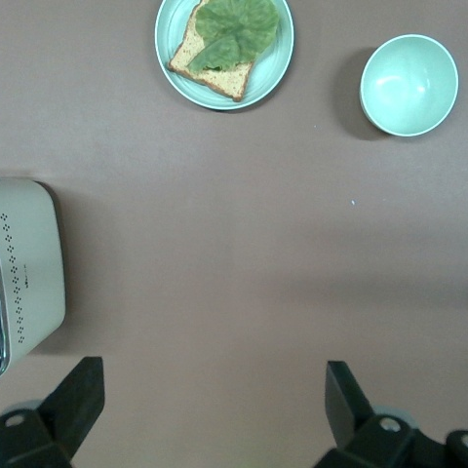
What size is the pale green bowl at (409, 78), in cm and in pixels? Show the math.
Actual size ≈ 13.5 cm
Edges: (409, 34), (409, 136)
Size in the image = 136 - 34 = 102 px
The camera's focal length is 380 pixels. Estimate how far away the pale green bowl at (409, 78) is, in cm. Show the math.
Depth = focal length × actual size / size in the image = 380 × 13.5 / 102 = 50.3 cm
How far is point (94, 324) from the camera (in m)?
0.628
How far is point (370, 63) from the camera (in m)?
0.527
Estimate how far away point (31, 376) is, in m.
0.643
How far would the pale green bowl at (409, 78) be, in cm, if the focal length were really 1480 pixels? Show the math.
Depth = focal length × actual size / size in the image = 1480 × 13.5 / 102 = 195.9 cm
